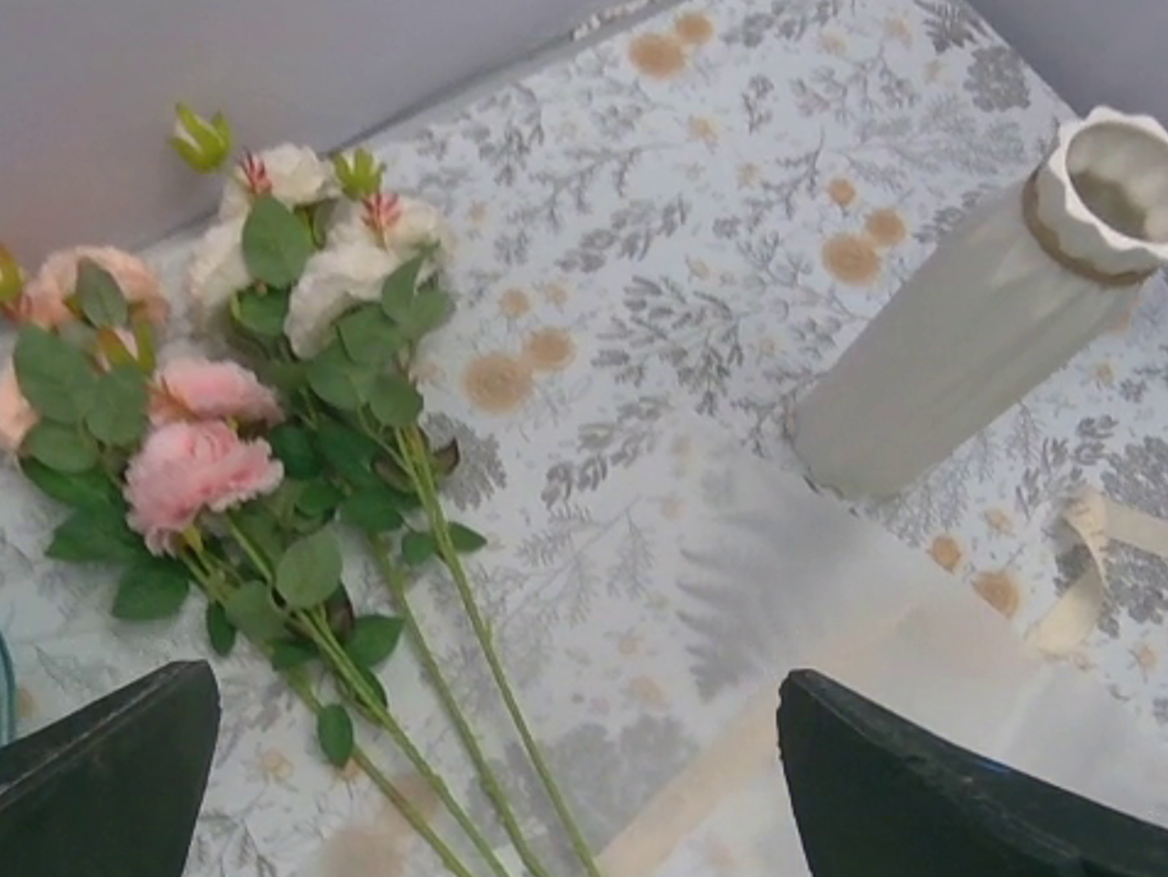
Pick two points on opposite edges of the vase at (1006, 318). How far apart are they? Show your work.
Real size ~ 7.7 cm
Opposite edges: (941, 249), (1055, 371)
Size in the image = sqrt((1055 - 941)**2 + (371 - 249)**2) = 167 px
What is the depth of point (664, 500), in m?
0.569
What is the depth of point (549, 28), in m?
0.668
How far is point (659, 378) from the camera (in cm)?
59.5
